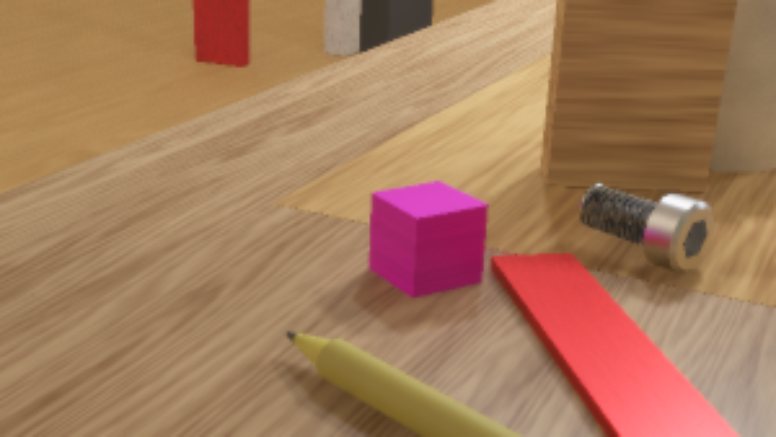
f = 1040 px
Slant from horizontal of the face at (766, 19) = 90 deg
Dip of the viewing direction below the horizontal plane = 20 deg
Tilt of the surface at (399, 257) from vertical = 0 deg
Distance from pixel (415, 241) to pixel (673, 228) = 10.8 centimetres
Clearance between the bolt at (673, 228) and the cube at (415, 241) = 6.4 centimetres
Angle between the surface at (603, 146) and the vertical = 0 deg
